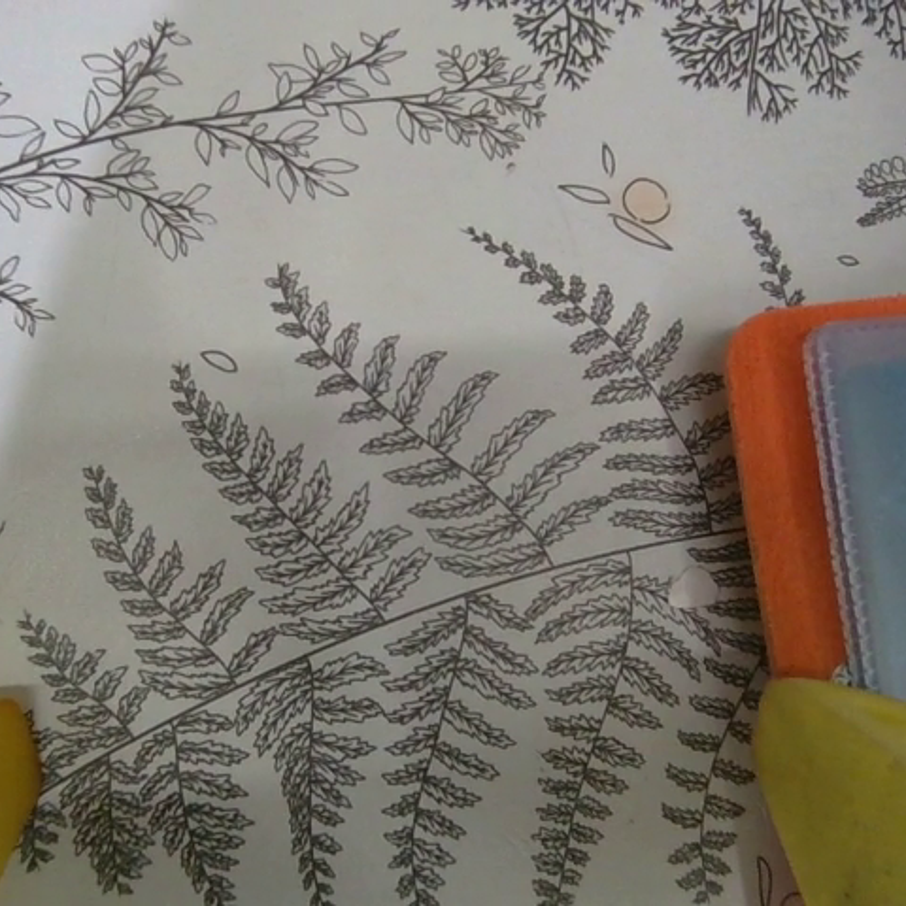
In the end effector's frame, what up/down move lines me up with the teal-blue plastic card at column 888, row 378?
The up/down offset of the teal-blue plastic card at column 888, row 378 from the tool axis, in the gripper's own frame, is 0.039 m up.
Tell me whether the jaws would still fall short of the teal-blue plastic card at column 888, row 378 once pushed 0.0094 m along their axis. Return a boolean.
True
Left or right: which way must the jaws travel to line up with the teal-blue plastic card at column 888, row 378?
From the hand's current position, the teal-blue plastic card at column 888, row 378 is to the right.
